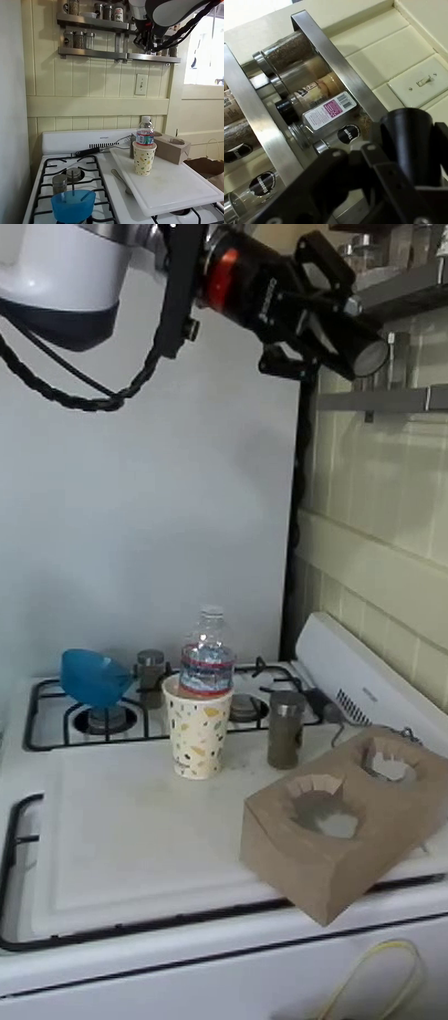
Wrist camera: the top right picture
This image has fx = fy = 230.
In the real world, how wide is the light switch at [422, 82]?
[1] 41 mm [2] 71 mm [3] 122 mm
[2] 71 mm
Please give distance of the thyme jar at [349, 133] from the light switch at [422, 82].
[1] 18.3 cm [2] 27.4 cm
[1] 18.3 cm
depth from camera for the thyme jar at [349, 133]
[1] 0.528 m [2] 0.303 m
[2] 0.303 m
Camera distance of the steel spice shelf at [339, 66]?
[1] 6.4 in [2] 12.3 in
[2] 12.3 in
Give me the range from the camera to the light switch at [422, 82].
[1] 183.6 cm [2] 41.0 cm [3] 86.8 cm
[2] 41.0 cm
